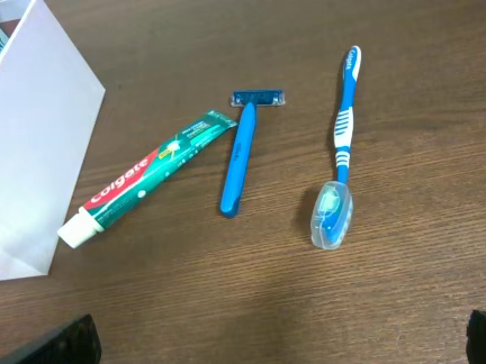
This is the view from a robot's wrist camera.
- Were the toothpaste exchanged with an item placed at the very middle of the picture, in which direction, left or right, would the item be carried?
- left
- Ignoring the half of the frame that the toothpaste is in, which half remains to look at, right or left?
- right
